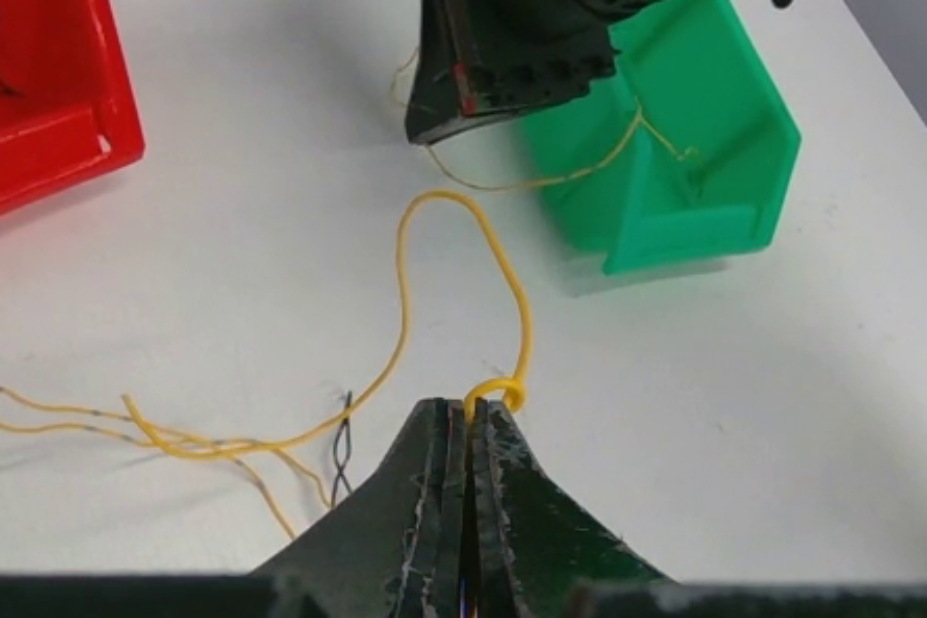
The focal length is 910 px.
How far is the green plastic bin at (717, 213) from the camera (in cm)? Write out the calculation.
Physical size ~ 14.4 cm
Edges: (551, 211), (775, 90)
Size in the image = sqrt((775 - 551)**2 + (211 - 90)**2) = 255 px
Distance from the camera = focal length * physical size / size in the image = 910 * 14.4 / 255 = 51.4 cm
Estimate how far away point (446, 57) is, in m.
0.394
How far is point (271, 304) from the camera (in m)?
0.380
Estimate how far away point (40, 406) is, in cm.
31.9
